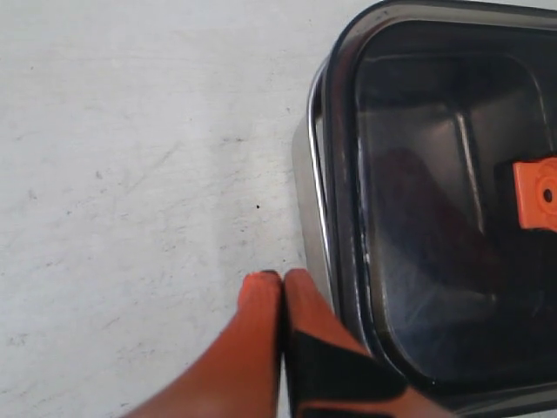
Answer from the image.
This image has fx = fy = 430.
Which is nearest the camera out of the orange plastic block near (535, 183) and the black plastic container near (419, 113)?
The orange plastic block
